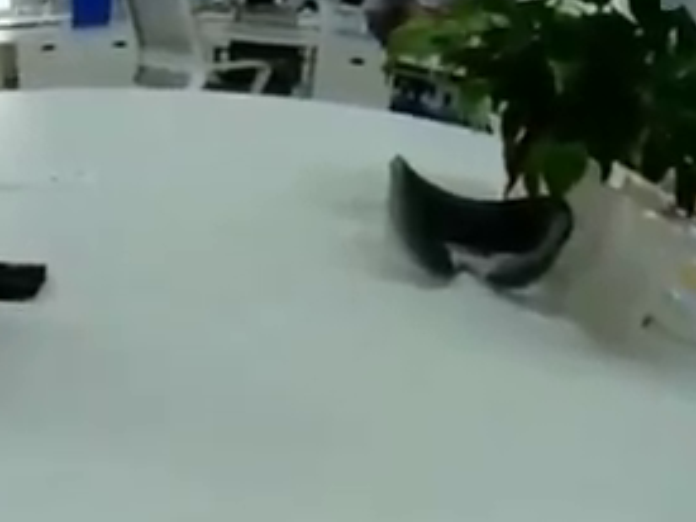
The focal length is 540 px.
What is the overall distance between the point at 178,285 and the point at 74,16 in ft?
9.988

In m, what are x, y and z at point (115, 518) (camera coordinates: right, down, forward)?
(-0.102, 0.116, 0.204)

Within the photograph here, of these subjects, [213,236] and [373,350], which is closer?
[373,350]

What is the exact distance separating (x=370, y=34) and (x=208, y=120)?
2387 mm

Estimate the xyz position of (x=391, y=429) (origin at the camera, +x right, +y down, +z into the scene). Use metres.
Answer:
(0.027, 0.095, 0.296)

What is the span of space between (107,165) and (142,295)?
11.78 inches

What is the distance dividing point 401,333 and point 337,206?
0.222m

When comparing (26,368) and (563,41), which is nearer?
(26,368)

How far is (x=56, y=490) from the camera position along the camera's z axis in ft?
0.684

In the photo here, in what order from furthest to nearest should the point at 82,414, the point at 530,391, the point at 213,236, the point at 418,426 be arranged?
the point at 213,236, the point at 530,391, the point at 418,426, the point at 82,414

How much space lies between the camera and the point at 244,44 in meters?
2.515

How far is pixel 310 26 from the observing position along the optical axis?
2867mm

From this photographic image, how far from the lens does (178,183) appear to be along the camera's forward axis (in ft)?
1.847

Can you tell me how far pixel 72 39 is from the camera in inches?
85.55

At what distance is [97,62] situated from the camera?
7.257 feet

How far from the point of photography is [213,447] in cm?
25.6

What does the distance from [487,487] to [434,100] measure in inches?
128.43

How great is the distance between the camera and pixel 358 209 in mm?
579

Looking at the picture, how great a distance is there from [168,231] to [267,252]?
92mm

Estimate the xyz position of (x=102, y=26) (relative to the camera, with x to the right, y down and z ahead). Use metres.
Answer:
(-1.289, -1.398, 2.621)

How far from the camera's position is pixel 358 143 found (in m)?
0.824

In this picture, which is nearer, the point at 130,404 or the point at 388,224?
the point at 130,404

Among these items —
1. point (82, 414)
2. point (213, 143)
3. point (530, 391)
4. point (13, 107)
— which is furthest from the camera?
point (13, 107)
